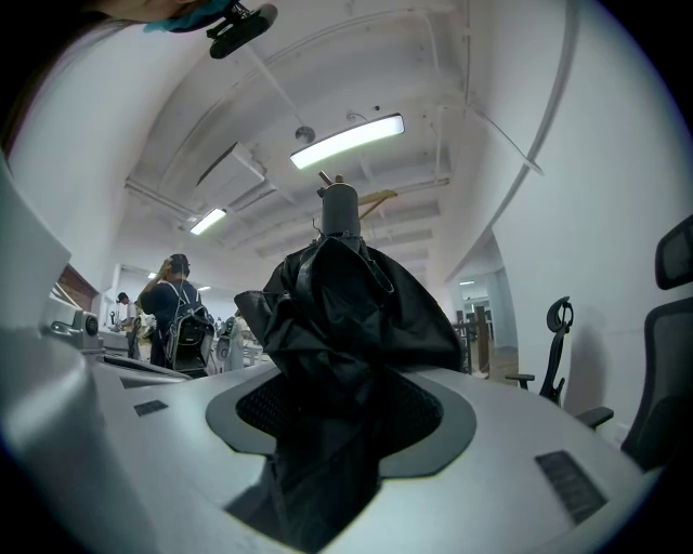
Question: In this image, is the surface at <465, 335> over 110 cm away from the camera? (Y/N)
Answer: Y

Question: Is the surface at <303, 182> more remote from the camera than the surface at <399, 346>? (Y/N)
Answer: Y

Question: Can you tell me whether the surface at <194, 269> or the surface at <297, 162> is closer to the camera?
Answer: It's the surface at <297, 162>.

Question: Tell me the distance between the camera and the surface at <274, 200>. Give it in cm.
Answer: Somewhere near 262 cm.

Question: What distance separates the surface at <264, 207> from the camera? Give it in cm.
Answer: Looks like 274 cm.

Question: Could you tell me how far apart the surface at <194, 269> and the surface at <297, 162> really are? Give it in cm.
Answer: roughly 350 cm

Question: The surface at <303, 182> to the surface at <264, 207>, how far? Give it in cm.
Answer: approx 95 cm

